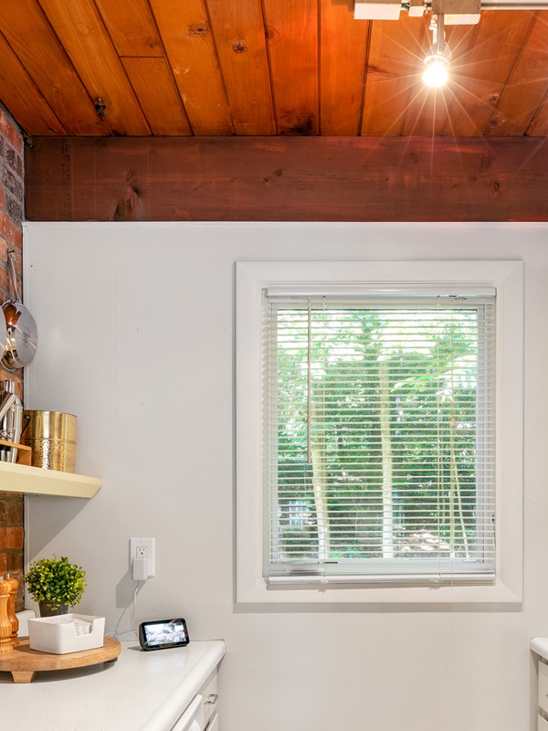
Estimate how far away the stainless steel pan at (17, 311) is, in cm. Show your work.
Endpoints: (10, 248), (10, 369)
Actual span ≈ 36.4 cm
Span in pixels = 369 − 248 = 121 px
Focal length ≈ 910 px
Distance = focal length × actual span / span in pixels = 910 × 36.4 / 121 = 273.8 cm
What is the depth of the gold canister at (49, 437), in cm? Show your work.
Endpoints: (49, 411), (49, 469)
Actual span ≈ 17.0 cm
Span in pixels = 469 − 411 = 58 px
Distance = focal length × actual span / span in pixels = 910 × 17.0 / 58 = 266.7 cm
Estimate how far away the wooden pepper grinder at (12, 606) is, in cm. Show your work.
Endpoints: (10, 575), (15, 647)
Actual span ≈ 18.0 cm
Span in pixels = √((15 − 10)² + (647 − 575)²) = 72 px
Distance = focal length × actual span / span in pixels = 910 × 18.0 / 72 = 227.5 cm
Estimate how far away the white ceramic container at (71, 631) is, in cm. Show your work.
Endpoints: (29, 636), (104, 627)
Actual span ≈ 18.9 cm
Span in pixels = √((104 − 29)² + (636 − 627)²) = 76 px
Distance = focal length × actual span / span in pixels = 910 × 18.9 / 76 = 226.3 cm
